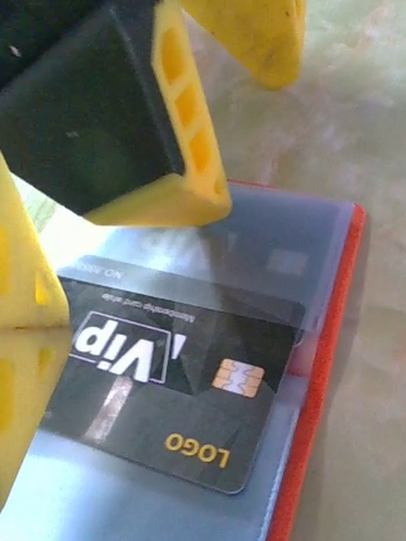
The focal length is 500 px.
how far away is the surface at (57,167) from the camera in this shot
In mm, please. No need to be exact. 128 millimeters
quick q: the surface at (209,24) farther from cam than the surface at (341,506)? yes
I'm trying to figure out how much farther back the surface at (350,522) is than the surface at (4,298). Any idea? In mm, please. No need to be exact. 36 millimeters
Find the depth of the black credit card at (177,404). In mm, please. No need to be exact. 130 millimeters
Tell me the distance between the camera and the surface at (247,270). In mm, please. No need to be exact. 157 millimeters
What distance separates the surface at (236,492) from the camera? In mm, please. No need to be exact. 111 millimeters
